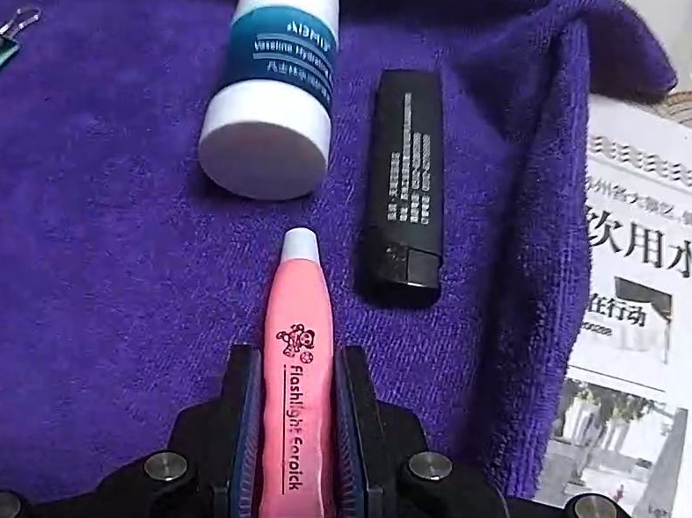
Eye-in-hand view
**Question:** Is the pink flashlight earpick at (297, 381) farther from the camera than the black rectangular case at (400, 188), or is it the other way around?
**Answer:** The black rectangular case

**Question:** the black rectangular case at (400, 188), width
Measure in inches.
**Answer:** 0.8 in

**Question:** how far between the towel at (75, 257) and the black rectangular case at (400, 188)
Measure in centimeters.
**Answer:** 9.8 cm

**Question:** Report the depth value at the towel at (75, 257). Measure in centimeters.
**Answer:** 15.5 cm

